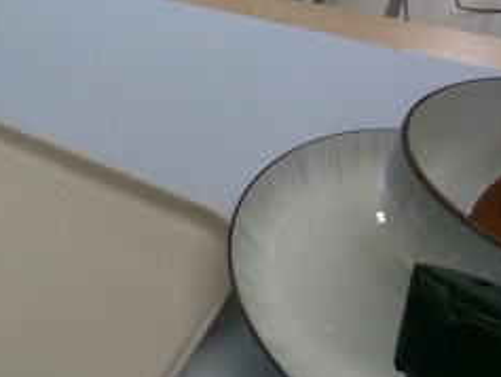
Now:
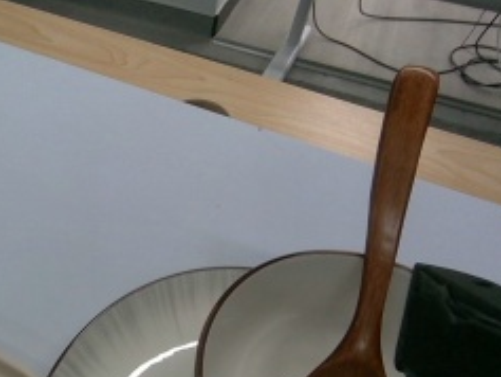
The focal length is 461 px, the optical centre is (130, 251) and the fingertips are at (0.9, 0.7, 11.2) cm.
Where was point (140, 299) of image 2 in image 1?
[311, 152]
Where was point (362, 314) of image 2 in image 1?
out of view
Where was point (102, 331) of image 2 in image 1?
[279, 177]
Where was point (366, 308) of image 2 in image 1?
out of view
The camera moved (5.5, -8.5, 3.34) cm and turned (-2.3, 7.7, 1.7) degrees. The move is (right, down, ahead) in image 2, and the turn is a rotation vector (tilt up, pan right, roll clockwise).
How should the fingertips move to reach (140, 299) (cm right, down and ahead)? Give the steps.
Match in image 1: (311, 152)
Lens distortion: small
With the camera's turn undone = (311, 152) rotated by (2.3, -7.7, -1.7) degrees = (241, 133)
Parallax in y = 133 - 299 = -166 px
Pixels from centre = 133 - 251 = -118 px
Depth = (focal length * move down - pixels from centre * move ahead) / parallax = (461 * (-8.5) - (-118) * 3.34) / (-166) = (-3918.5 - (-394.12)) / (-166) = -3524.38 / (-166) = 21.2 cm
Right of the camera = (x - centre x) * depth / focal length = (140 - 130) * 21.2 / 461 = 0.5 cm
Down from the camera = (y - centre y) * depth / focal length = (299 - 251) * 21.2 / 461 = 2.2 cm
From the fingertips = (right, down, depth) - fingertips = (0.5, 2.2, 21.2) - (0.9, 0.7, 11.2) = (-0.4, 1.5, 10.0) cm
Between the fingers? no
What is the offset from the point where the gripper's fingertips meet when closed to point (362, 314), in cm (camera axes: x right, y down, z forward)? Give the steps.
Match in image 1: out of view, so can't triangulate
Depth by eye: about 16.5 cm
Right of the camera = (x - centre x) * depth / focal length = (362 - 130) * 16.5 / 461 = 8.3 cm
Down from the camera = (y - centre y) * depth / focal length = (314 - 251) * 16.5 / 461 = 2.3 cm
From the fingertips = (right, down, depth) - fingertips = (8.3, 2.3, 16.5) - (0.9, 0.7, 11.2) = (7.4, 1.6, 5.3) cm
Between the fingers? no
